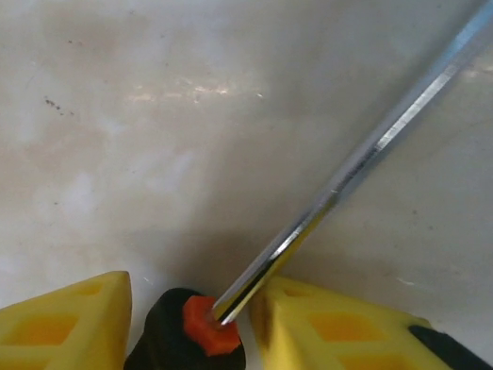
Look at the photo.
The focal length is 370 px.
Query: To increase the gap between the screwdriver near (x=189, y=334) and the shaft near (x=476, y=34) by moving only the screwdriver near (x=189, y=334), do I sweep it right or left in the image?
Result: left
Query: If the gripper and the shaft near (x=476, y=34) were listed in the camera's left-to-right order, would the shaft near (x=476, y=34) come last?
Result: yes
